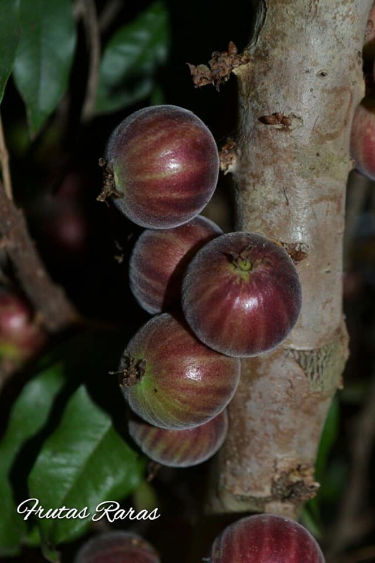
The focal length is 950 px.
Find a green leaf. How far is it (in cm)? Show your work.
Position in the image: (81, 468)
Opposite edges: (50, 548), (101, 410)
Size in the image = √((101 − 50)² + (548 − 410)²) = 147 px
Physical size ≈ 3.9 cm
Depth = focal length × physical size ÷ size in the image = 950 × 3.9 ÷ 147 = 25.2 cm
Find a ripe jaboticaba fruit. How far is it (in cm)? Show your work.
Position in the image: (242, 294)
Opposite edges: (240, 232), (242, 355)
Size in the image = √((242 − 240)² + (355 − 232)²) = 123 px
Physical size ≈ 2.6 cm
Depth = focal length × physical size ÷ size in the image = 950 × 2.6 ÷ 123 = 20.1 cm
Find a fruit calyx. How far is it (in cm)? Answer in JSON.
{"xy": [107, 182], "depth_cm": 20.7}
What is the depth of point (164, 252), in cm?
21.7
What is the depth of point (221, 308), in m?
0.20
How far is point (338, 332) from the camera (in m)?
0.23
